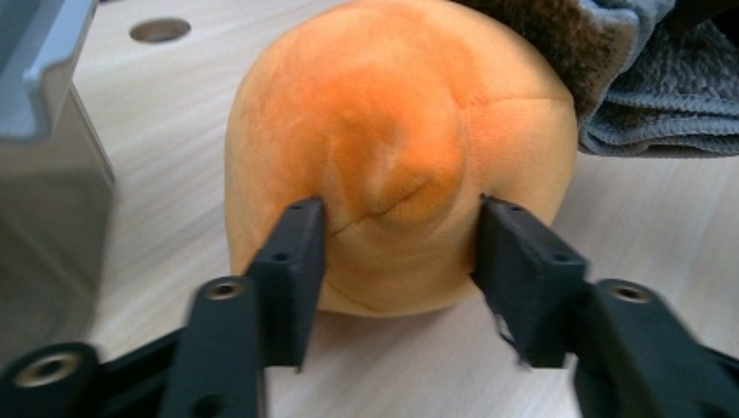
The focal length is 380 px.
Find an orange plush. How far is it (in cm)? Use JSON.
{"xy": [403, 110], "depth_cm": 8.6}
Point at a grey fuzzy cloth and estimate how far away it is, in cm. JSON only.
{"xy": [650, 79], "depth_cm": 12.4}
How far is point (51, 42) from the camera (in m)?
0.089
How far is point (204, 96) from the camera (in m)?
0.266
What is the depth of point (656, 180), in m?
0.237
